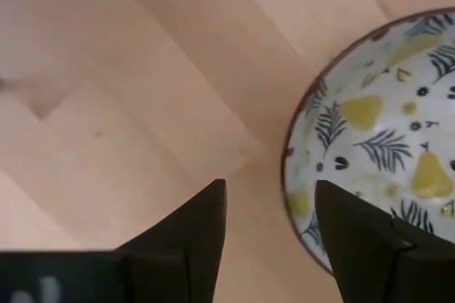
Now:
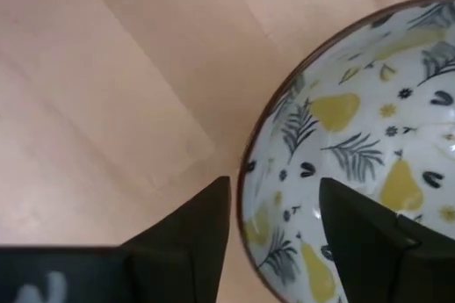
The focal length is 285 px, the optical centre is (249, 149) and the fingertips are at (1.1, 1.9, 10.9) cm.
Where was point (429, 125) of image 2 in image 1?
[450, 117]
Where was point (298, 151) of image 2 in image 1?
[331, 147]
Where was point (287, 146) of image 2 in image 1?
[321, 142]
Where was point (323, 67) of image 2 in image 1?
[341, 75]
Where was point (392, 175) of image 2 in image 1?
[420, 165]
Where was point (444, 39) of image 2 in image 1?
[442, 43]
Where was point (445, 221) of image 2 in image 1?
out of view
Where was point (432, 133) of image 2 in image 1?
[454, 124]
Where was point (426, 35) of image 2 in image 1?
[426, 41]
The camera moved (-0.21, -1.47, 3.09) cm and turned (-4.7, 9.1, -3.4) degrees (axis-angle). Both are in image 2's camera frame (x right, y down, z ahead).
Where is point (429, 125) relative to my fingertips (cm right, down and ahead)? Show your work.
Match in image 1: (450, 117)
Lens distortion: small
Corrected for the turn = (450, 117) rotated by (4.7, -9.1, 3.4) degrees = (392, 107)
Disparity in x = 392 - 429 = -37 px
Pixels from centre = 392 - 249 = 143 px
Depth = (focal length · move right - pixels from centre · move ahead) / disparity = (285 · (-0.21) - 143 · 3.09) / (-37) = (-59.85 - 441.87) / (-37) = -501.72 / (-37) = 13.6 cm
Right of the camera = (x - centre x) · depth / focal length = (429 - 249) · 13.6 / 285 = 8.6 cm
Down from the camera = (y - centre y) · depth / focal length = (125 - 149) · 13.6 / 285 = -1.1 cm
From the fingertips = (right, down, depth) - fingertips = (8.6, -1.1, 13.6) - (1.1, 1.9, 10.9) = (7.5, -3.0, 2.7) cm
Between the fingers? no
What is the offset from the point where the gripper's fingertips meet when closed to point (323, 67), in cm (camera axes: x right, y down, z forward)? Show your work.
Match in image 1: (341, 75)
Lens distortion: small
Corrected for the turn = (341, 75) rotated by (4.7, -9.1, 3.4) degrees = (299, 57)
Disparity in x = 299 - 323 = -24 px
Pixels from centre = 299 - 249 = 50 px
Depth = (focal length · move right - pixels from centre · move ahead) / disparity = (285 · (-0.21) - 50 · 3.09) / (-24) = (-59.85 - 154.5) / (-24) = -214.35 / (-24) = 8.9 cm
Right of the camera = (x - centre x) · depth / focal length = (323 - 249) · 8.9 / 285 = 2.3 cm
Down from the camera = (y - centre y) · depth / focal length = (67 - 149) · 8.9 / 285 = -2.6 cm
From the fingertips = (right, down, depth) - fingertips = (2.3, -2.6, 8.9) - (1.1, 1.9, 10.9) = (1.2, -4.5, -2.0) cm
Between the fingers? no
